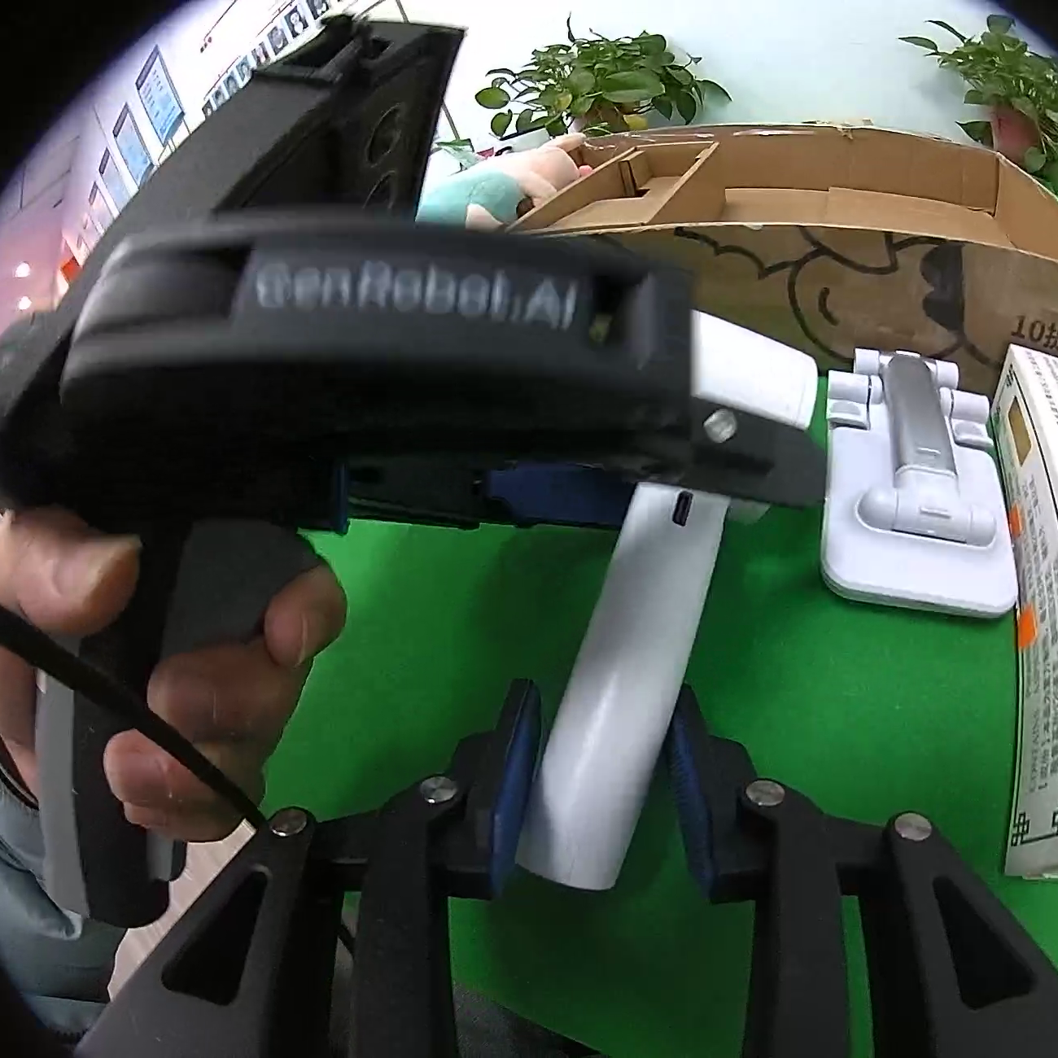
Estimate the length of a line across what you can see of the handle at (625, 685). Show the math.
Actual span ≈ 2.4 cm
Opposite edges: (572, 669), (676, 701)
Apparent span = sqrt((676 - 572)^2 + (701 - 669)^2) = 109 px
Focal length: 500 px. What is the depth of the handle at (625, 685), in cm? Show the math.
Depth = focal length * actual span / apparent span = 500 * 2.4 / 109 = 11.0 cm
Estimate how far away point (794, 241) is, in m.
0.15
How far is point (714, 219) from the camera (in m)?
0.31
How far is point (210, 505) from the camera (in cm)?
6.6
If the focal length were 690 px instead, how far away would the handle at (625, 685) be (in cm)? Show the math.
Depth = focal length * actual span / apparent span = 690 * 2.4 / 109 = 15.2 cm
